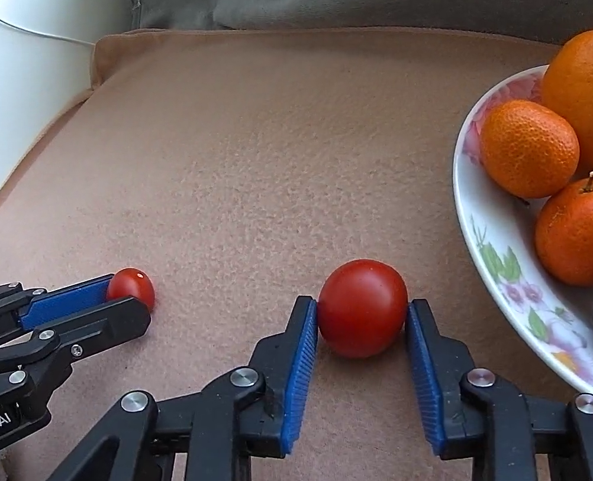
Query: Say the depth of the spot at pixel 580,322. [centimetres] Spell it out.
Result: nine centimetres
Query: distance from camera to the spot at pixel 290,275? [centimetres] Spell it out.
Result: fifteen centimetres
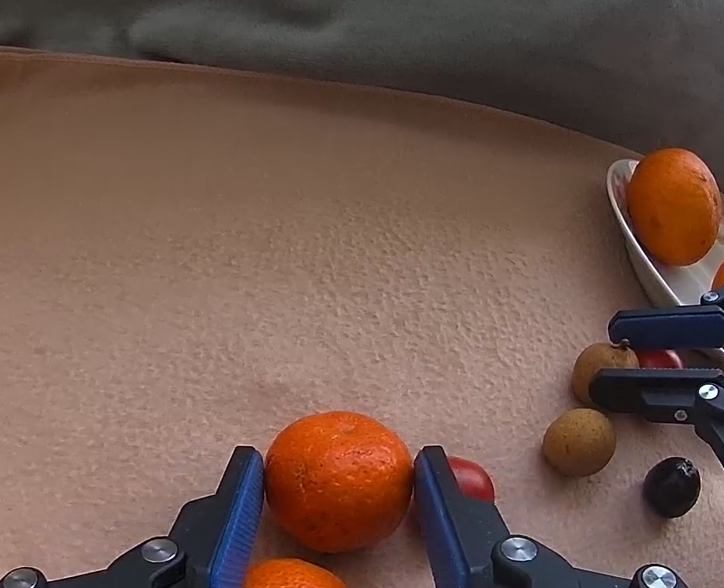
Query: Say the depth of the spot at pixel 213,61. [centimetres] Spell it out.
Result: twenty-four centimetres
Query: distance from camera to the spot at pixel 658,339? [centimetres] Spell it out.
Result: seventeen centimetres
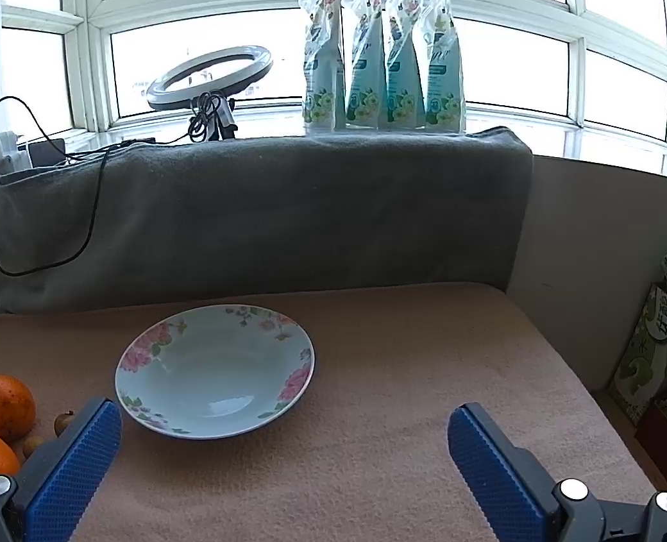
Query: Say the depth of the spot at pixel 122,180. [centimetres] Spell it out.
Result: thirty-seven centimetres
Query: distance from camera to the spot at pixel 106,128? [centimetres] Spell it out.
Result: one hundred centimetres
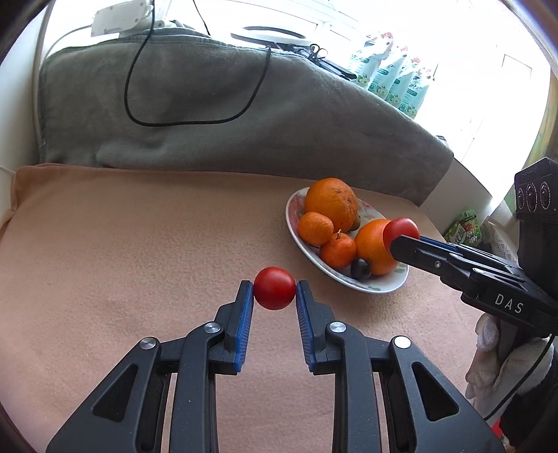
Query: Say the depth of the spot at pixel 133,223. [centimetres] Spell it out.
Result: nineteen centimetres
Query: distance from camera to the spot at pixel 424,338? [centimetres] Spell it out.
Result: nineteen centimetres
